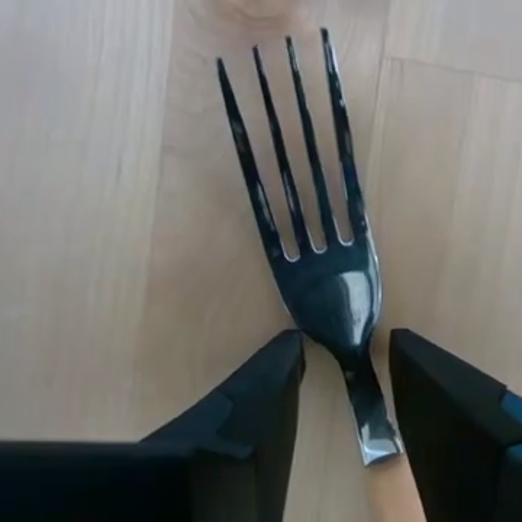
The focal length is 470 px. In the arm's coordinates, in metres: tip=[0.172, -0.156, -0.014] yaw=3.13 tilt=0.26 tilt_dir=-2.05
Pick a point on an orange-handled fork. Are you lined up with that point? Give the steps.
Orange-handled fork: at (338, 296)
Spot straight below the gripper: (341, 347)
Offset right in the picture ≈ -0.002 m
Offset up in the picture ≈ 0.013 m
Picture right, in the arm's axes = (cos(yaw), sin(yaw)) = (cos(3.13), sin(3.13)) = (-1.000, 0.012)
Picture up, in the arm's axes = (-sin(yaw), cos(yaw)) = (-0.012, -1.000)
Move = offset right × picture right + offset up × picture up = -0.002 × (-1.000, 0.012) + 0.013 × (-0.012, -1.000) = (0.002, -0.013) m
New position = tip + move = (0.172, -0.156) + (0.002, -0.013) = (0.174, -0.169) m
Distance to move = √(0.002² + (-0.013)²) = 0.013 m
Lined up (within 0.02 m)? 0.013 < 0.02, so yes
